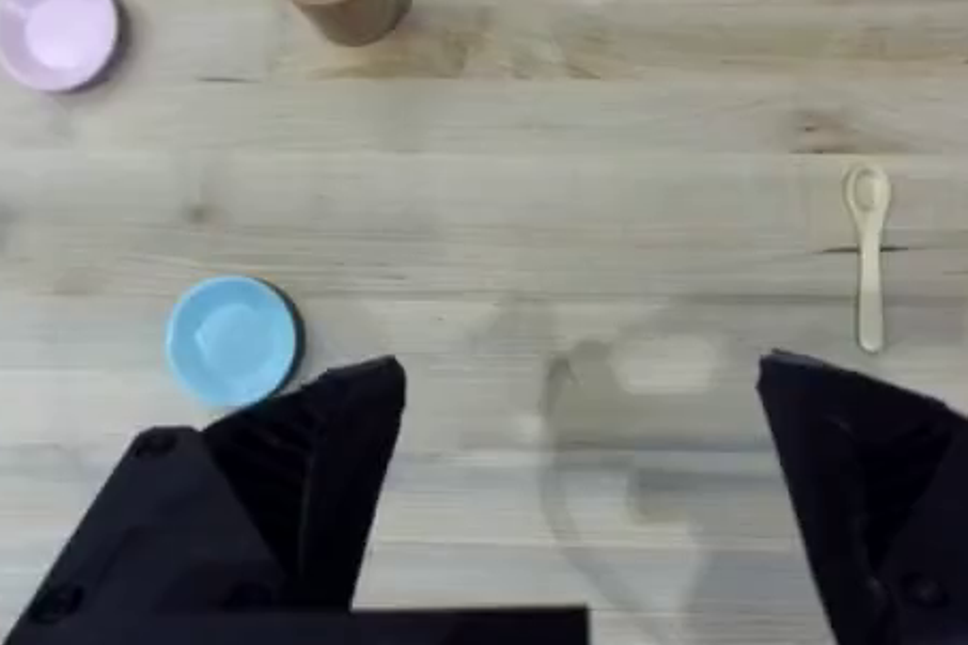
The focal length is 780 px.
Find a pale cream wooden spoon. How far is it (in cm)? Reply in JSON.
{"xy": [868, 193], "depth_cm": 46.7}
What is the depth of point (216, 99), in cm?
48.5
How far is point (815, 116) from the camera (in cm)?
47.1
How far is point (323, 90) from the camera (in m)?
0.483
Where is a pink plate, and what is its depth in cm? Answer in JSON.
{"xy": [56, 18], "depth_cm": 48.6}
